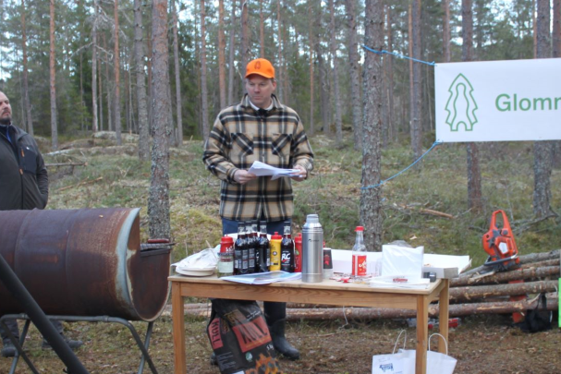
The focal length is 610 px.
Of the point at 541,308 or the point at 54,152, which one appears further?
the point at 54,152

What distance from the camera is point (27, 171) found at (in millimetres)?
5139

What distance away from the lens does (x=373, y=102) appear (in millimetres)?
6643

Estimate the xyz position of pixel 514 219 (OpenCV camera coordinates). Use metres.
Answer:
(3.72, 0.51, 9.60)

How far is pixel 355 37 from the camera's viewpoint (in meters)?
22.5

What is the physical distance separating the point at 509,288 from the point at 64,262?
13.1 ft

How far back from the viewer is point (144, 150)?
1850cm

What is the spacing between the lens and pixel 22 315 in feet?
12.7

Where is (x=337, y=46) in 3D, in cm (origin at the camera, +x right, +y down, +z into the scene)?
(358, -870, 3841)

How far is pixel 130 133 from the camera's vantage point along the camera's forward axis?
33.1 meters

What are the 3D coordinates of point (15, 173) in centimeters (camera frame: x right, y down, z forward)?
(-212, -11, 501)

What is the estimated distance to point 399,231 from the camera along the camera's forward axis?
9.52m

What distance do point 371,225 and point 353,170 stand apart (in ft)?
30.4

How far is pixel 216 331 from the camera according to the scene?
3826 mm

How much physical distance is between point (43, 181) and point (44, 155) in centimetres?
1793

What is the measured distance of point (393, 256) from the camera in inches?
131

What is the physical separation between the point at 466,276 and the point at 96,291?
3.82 meters

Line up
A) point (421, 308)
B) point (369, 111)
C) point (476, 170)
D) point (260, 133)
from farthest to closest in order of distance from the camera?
point (476, 170)
point (369, 111)
point (260, 133)
point (421, 308)

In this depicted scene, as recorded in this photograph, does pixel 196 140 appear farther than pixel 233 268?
Yes

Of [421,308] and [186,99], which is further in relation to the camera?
[186,99]

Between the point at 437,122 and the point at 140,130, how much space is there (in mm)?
12443

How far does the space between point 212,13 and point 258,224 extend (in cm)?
2985

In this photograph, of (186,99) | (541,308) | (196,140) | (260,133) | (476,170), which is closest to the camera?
(260,133)
